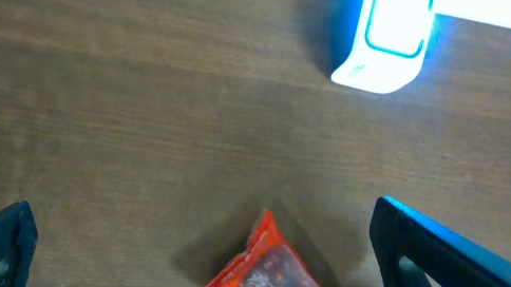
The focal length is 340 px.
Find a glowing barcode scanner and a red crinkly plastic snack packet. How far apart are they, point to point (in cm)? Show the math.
Glowing barcode scanner: pixel (389, 14), depth ~ 38.4 cm
Red crinkly plastic snack packet: pixel (269, 266), depth ~ 33.0 cm
Gap across the image ~ 29.5 cm
Depth gap = 38.4 - 33.0 = 5.4 cm
Straight-line distance = sqrt(gap across the image**2 + depth gap**2) = sqrt(29.5**2 + 5.4**2) = 30.0 cm
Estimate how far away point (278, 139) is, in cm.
40.1
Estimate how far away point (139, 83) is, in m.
0.388
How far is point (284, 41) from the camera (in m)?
0.438
